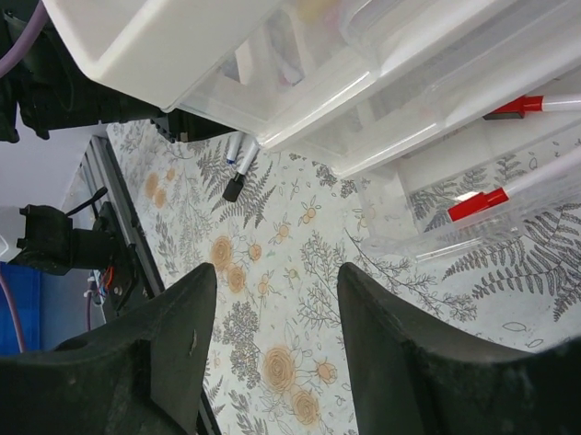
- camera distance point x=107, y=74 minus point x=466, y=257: -123 millimeters
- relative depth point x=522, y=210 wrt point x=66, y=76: -56 millimeters
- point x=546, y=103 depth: 231 millimeters
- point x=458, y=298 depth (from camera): 264 millimeters
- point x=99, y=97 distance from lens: 330 millimeters
